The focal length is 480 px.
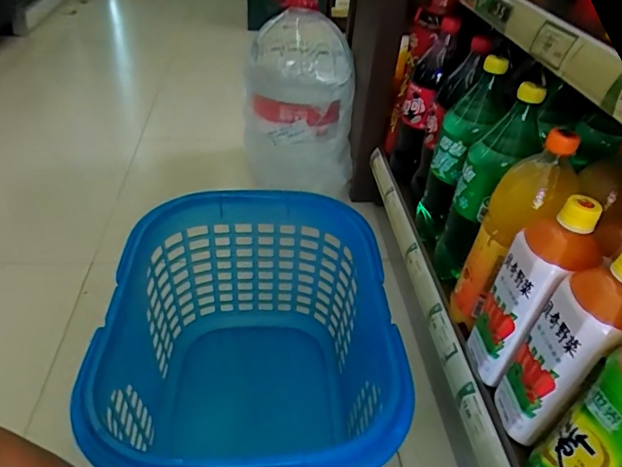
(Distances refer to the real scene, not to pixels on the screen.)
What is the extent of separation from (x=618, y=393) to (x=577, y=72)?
28.6 cm

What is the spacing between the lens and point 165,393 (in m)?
0.69

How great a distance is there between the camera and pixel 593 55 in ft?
1.42

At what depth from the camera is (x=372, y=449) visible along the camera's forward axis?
41.7 centimetres

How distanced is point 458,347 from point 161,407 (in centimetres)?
41.6

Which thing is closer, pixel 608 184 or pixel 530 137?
pixel 608 184

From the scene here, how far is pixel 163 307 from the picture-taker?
2.325 feet

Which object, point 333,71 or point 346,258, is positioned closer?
point 346,258

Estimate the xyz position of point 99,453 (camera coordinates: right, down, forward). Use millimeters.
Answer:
(-174, 180, 392)

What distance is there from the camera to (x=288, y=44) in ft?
3.30

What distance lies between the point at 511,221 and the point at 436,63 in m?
0.36

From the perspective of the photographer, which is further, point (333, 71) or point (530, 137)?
point (333, 71)

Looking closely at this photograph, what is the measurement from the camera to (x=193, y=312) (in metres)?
0.79

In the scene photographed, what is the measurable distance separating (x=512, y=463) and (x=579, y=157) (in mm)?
422

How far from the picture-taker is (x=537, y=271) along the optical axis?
0.47m

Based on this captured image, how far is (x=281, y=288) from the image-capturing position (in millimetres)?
799

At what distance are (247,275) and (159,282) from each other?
5.79 inches

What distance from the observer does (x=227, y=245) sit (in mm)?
734

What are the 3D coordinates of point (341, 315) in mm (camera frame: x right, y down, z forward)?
(48, 127, 740)

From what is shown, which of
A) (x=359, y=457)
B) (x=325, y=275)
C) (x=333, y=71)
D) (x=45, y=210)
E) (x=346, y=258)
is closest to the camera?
(x=359, y=457)

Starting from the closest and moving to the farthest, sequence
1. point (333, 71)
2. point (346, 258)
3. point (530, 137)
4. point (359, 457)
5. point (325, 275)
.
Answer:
1. point (359, 457)
2. point (530, 137)
3. point (346, 258)
4. point (325, 275)
5. point (333, 71)

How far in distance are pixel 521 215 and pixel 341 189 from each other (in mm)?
641

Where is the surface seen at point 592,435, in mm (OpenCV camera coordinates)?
(238, 171, 404)
